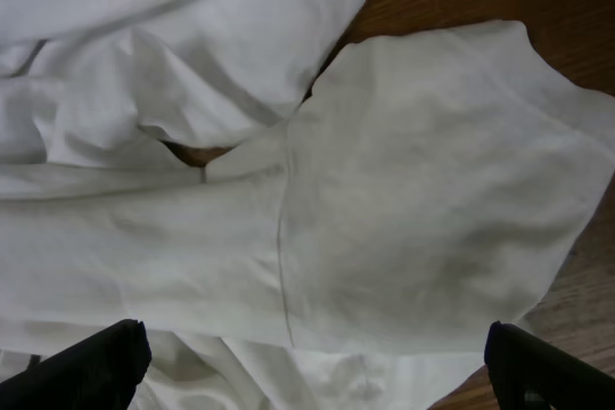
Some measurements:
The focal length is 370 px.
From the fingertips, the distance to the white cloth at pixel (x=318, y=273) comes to nine centimetres.
